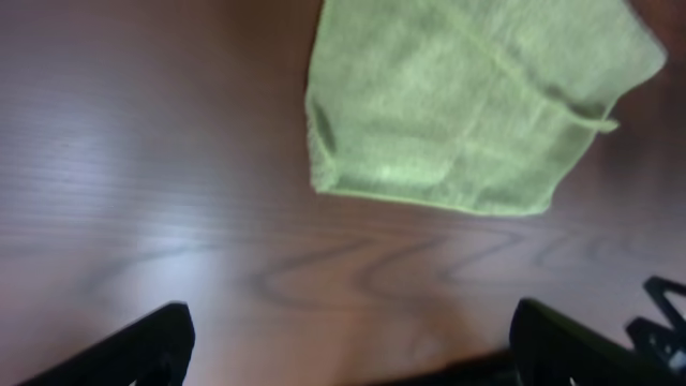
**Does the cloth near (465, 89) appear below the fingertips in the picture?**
No.

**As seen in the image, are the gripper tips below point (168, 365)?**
No.

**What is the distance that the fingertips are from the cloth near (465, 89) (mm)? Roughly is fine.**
224 mm.

